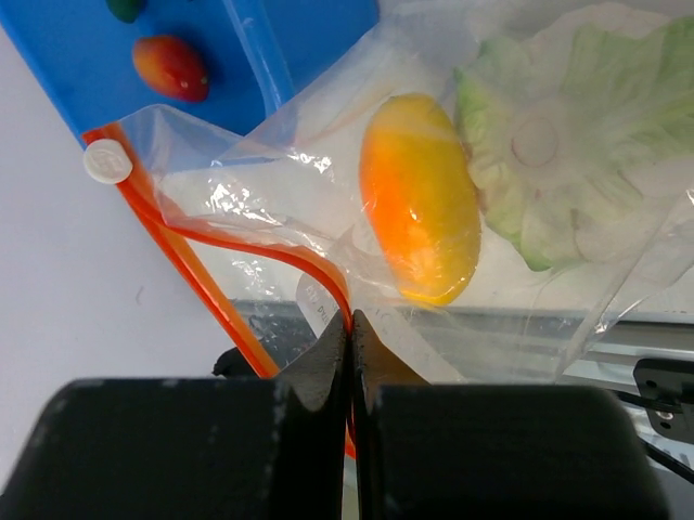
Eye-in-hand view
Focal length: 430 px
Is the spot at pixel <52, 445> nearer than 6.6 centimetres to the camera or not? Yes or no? yes
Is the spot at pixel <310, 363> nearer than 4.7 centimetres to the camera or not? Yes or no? no
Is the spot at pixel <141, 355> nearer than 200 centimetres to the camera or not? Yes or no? yes
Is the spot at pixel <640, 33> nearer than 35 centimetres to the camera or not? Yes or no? yes
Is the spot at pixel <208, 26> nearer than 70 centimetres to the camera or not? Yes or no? yes
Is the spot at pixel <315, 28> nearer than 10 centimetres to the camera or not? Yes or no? no
